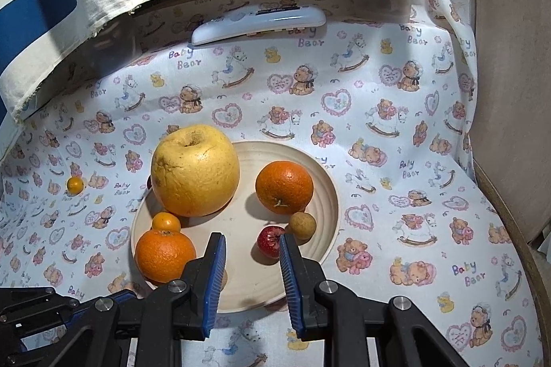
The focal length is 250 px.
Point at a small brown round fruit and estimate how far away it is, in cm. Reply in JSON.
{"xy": [302, 223], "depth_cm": 19.2}
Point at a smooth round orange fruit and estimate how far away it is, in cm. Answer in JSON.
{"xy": [282, 185], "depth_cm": 19.9}
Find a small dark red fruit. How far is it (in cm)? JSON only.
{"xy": [269, 235], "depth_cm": 18.7}
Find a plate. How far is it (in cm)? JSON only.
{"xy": [256, 283], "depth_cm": 18.1}
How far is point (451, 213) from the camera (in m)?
0.195
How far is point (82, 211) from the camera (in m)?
0.295
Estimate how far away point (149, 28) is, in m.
0.312
